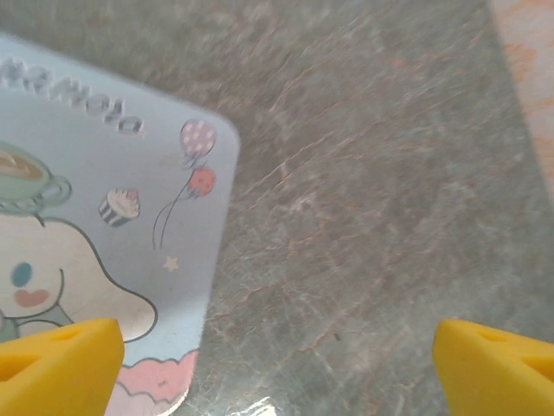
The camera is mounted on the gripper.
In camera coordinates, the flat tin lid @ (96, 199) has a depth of 13 centimetres.
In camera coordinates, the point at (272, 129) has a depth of 26 centimetres.
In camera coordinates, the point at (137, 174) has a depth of 14 centimetres.
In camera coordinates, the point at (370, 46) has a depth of 32 centimetres.
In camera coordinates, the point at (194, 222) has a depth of 14 centimetres.
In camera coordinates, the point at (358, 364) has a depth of 26 centimetres.
